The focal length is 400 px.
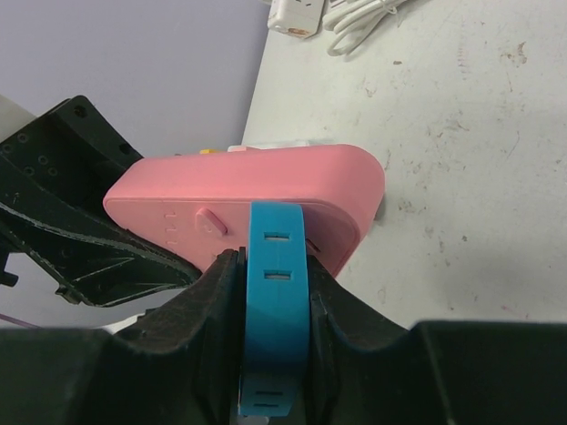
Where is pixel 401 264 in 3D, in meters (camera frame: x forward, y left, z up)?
(0.331, -0.099, -0.043)

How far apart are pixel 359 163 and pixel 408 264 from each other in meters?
0.205

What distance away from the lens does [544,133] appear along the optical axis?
0.783 feet

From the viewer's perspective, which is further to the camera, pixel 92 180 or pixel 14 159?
pixel 92 180

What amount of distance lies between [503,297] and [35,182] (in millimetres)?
278

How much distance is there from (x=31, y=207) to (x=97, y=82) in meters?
0.529

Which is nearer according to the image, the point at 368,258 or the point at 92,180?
the point at 92,180

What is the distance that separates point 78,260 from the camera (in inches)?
8.52

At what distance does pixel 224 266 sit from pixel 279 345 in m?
0.035

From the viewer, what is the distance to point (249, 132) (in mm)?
713

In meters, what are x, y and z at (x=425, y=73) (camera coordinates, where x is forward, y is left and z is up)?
(0.336, -0.121, 0.119)

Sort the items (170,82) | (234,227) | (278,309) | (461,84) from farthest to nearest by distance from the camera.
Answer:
(170,82), (461,84), (234,227), (278,309)

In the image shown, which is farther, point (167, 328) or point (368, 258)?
point (368, 258)

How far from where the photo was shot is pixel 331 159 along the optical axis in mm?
140

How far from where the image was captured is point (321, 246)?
0.144m

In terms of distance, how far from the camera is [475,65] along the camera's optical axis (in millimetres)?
291

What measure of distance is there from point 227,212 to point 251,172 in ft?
0.060

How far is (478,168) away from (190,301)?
9.74 inches

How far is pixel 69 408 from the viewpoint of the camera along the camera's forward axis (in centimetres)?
3.2

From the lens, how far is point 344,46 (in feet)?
1.437

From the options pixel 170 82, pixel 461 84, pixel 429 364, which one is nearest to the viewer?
pixel 429 364

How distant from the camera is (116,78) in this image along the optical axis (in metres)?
0.651

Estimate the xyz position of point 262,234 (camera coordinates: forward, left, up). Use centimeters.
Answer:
(11.5, 0.6, -0.6)
